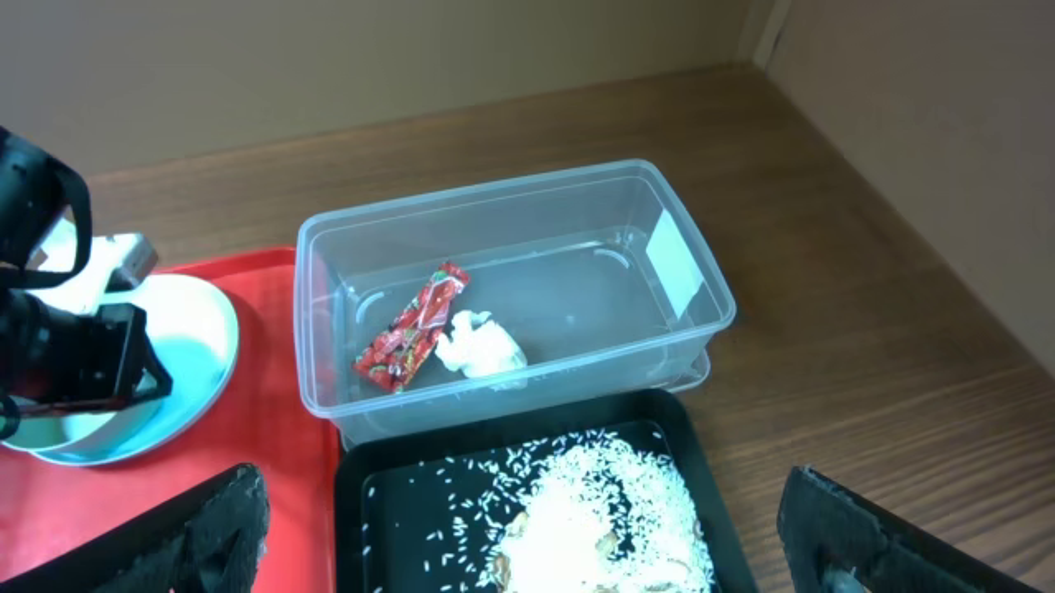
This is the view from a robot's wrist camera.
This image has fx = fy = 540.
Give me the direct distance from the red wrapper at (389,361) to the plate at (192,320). Just about 20.3 cm.
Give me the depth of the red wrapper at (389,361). Around 45.7 cm.
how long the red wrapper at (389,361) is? 13.0 cm or so.
